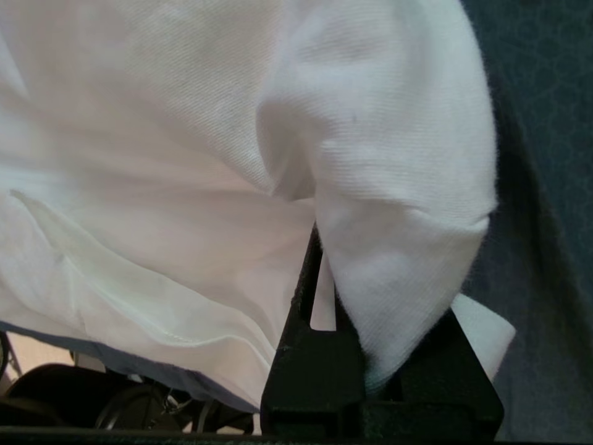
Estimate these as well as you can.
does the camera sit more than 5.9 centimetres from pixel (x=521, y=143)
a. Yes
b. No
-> a
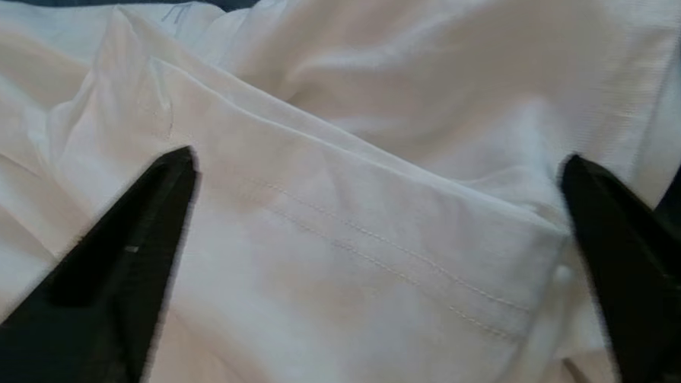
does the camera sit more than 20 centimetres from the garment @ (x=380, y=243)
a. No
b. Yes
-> a
